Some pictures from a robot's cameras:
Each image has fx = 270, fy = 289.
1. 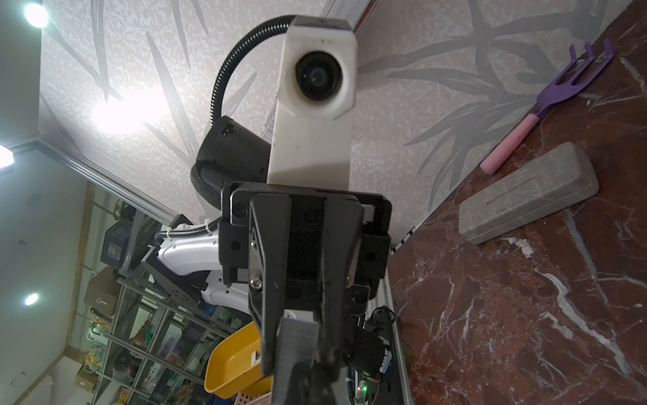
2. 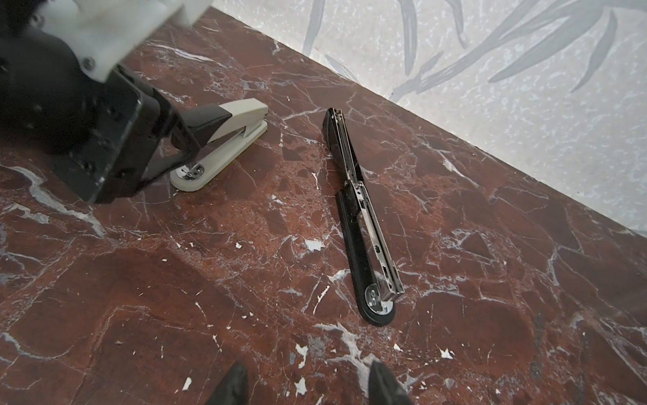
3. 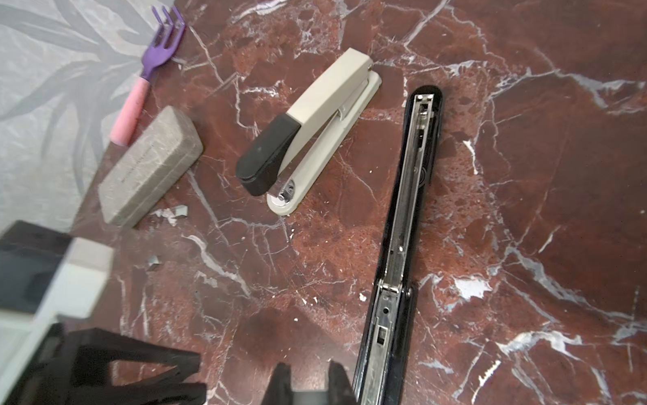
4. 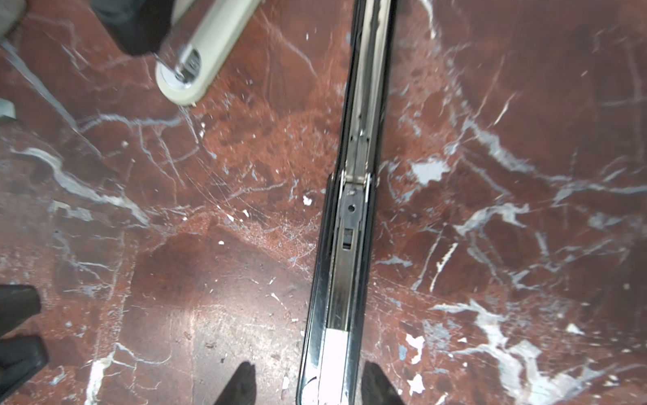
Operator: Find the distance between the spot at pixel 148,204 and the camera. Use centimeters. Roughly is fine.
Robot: 19
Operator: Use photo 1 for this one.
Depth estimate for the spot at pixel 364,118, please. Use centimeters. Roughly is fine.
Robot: 63
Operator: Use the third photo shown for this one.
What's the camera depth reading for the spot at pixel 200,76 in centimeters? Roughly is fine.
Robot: 38
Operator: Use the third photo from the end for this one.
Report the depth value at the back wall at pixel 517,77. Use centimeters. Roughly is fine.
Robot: 49
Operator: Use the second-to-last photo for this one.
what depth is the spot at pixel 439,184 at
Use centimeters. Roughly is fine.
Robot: 22
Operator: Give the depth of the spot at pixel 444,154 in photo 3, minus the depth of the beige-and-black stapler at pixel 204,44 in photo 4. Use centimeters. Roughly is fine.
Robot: 5
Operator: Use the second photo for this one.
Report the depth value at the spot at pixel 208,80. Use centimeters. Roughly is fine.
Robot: 41
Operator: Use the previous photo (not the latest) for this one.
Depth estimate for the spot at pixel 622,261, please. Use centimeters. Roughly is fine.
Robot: 17
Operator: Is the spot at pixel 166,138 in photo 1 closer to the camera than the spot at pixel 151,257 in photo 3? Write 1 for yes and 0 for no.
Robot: 0
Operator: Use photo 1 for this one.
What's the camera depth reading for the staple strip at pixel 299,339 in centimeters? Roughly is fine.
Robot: 9
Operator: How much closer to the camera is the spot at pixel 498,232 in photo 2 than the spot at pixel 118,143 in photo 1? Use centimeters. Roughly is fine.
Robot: 31
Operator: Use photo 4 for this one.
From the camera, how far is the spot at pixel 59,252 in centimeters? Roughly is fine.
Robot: 19
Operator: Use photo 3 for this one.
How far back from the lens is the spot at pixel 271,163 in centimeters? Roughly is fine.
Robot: 22
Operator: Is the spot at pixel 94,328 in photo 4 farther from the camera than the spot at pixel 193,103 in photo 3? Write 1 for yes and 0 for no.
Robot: 0
